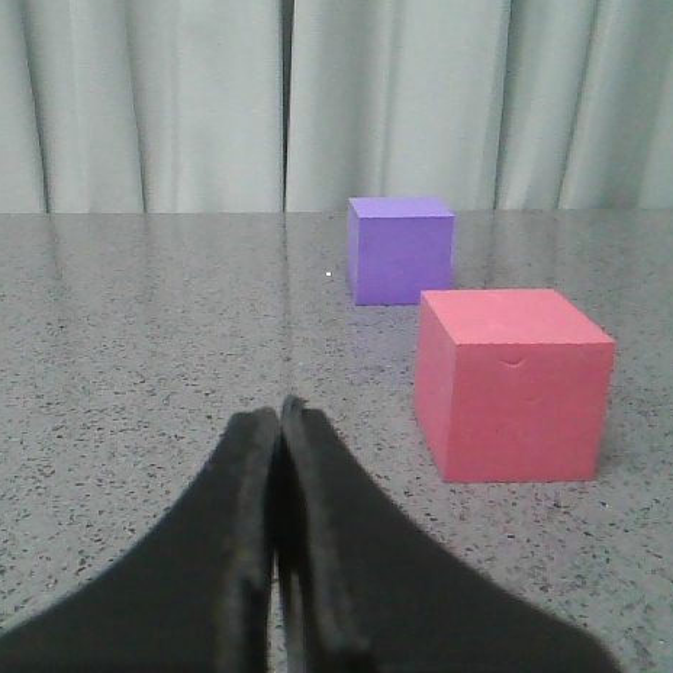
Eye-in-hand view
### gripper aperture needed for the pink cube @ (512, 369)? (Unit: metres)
~0.080 m.

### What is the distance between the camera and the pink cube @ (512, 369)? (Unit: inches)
~10.5 in.

